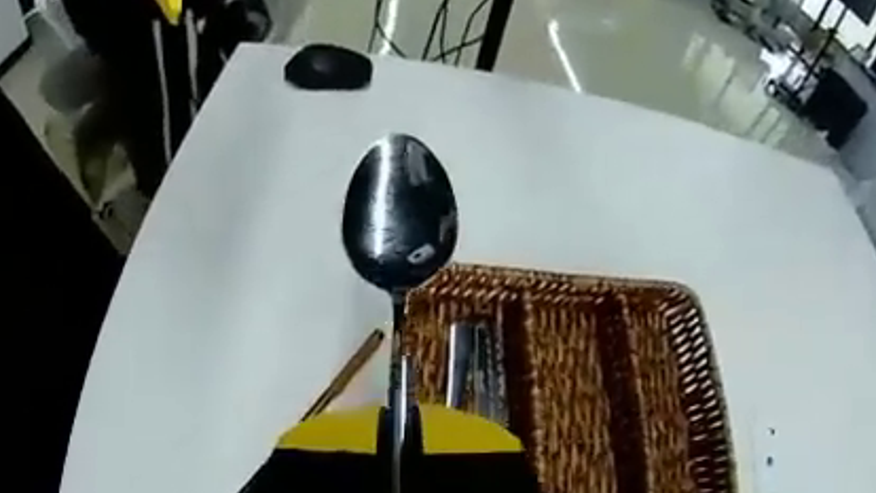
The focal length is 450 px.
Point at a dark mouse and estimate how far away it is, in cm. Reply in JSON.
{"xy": [322, 66], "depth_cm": 48.0}
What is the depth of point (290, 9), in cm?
207.4
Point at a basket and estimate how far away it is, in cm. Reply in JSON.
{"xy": [610, 367], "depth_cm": 30.3}
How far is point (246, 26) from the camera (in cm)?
97.2
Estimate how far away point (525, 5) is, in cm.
284.2
